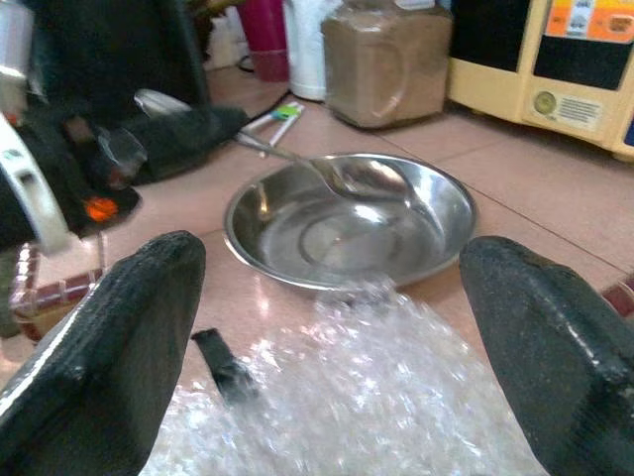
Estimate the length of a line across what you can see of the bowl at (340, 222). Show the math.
Real size ≈ 15.9 cm
Endpoints: (224, 222), (475, 222)
Apparent size = 475 - 224 = 251 px
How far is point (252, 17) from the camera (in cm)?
57.3
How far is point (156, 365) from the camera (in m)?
0.07
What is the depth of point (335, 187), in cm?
32.1
